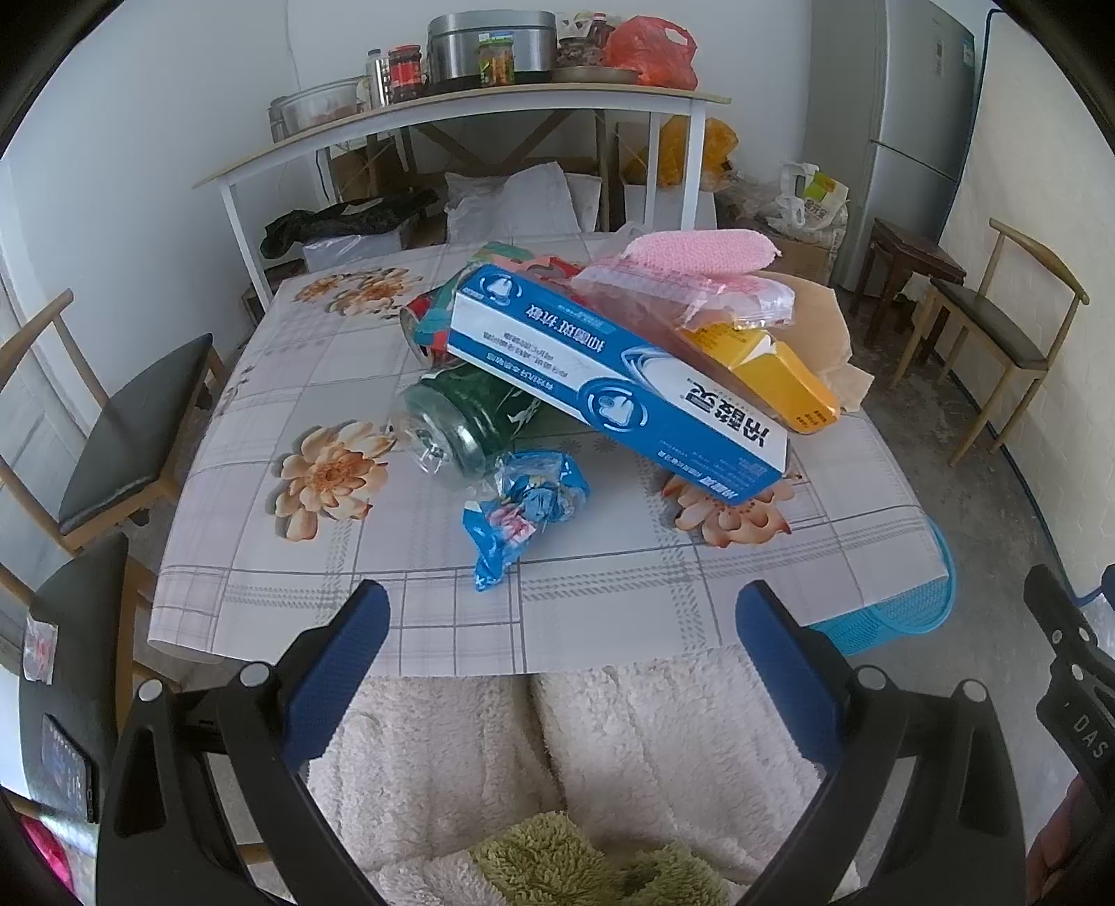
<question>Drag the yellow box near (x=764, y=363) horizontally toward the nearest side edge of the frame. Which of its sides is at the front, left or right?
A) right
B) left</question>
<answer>A</answer>
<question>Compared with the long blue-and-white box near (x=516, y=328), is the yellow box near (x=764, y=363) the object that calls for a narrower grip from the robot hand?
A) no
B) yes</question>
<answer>B</answer>
